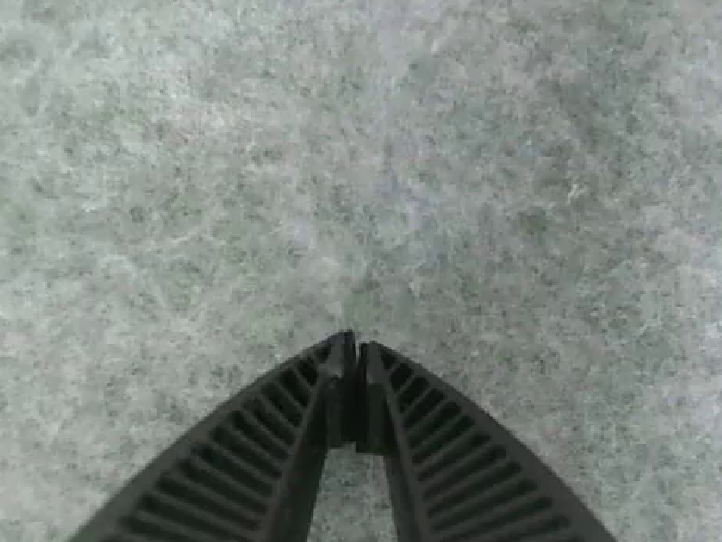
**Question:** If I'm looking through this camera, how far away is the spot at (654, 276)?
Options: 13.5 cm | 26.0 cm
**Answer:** 13.5 cm

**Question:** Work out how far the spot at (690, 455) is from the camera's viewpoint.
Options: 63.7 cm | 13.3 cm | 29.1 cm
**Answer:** 13.3 cm

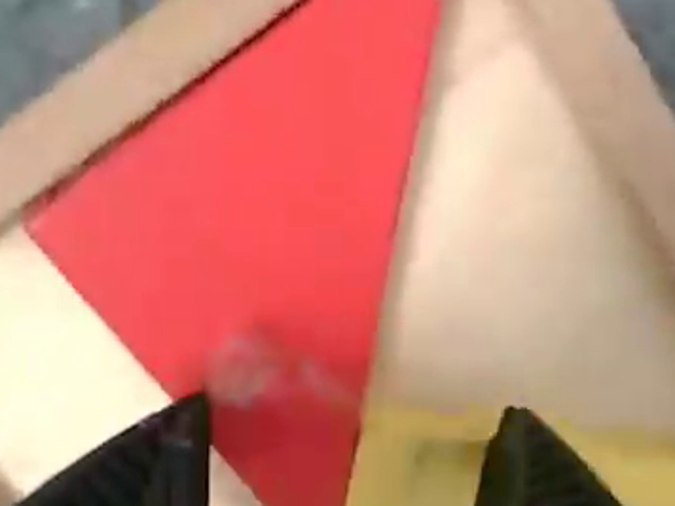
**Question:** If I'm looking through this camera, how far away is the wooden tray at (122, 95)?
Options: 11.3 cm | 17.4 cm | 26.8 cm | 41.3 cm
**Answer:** 11.3 cm

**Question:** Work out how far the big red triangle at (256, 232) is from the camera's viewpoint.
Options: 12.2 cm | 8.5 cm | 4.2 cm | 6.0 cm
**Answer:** 12.2 cm

